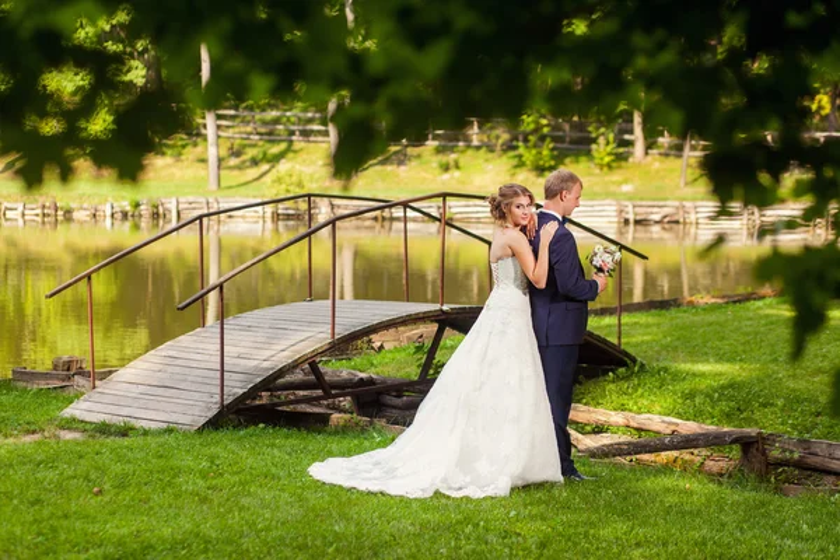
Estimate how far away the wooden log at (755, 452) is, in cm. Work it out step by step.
Endpoints: (757, 433), (764, 476)
Physical size ≈ 30.8 cm
Apparent size = √((764 - 757)² + (476 - 433)²) = 44 px
Focal length ≈ 2190 px
Depth = focal length · physical size / apparent size = 2190 · 30.8 / 44 = 1533.0 cm
